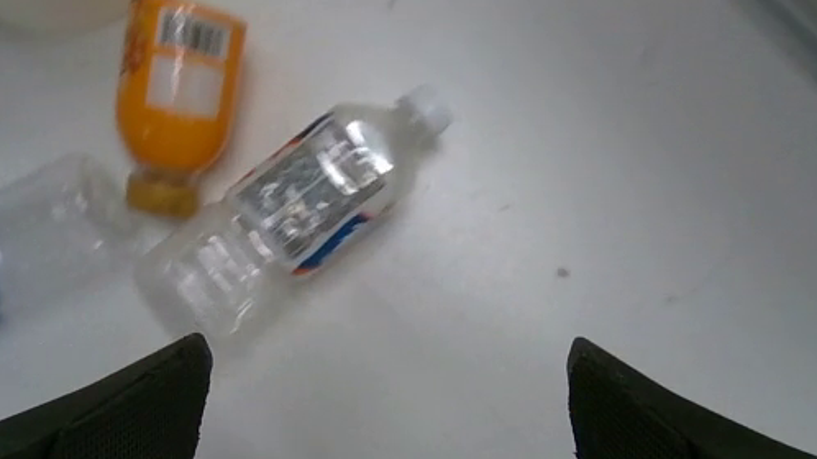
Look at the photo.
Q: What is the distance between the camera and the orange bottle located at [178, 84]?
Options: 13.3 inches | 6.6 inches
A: 13.3 inches
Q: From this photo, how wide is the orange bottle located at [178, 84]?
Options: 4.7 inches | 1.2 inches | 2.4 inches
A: 2.4 inches
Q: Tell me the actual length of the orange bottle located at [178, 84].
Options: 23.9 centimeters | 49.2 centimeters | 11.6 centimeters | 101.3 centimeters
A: 11.6 centimeters
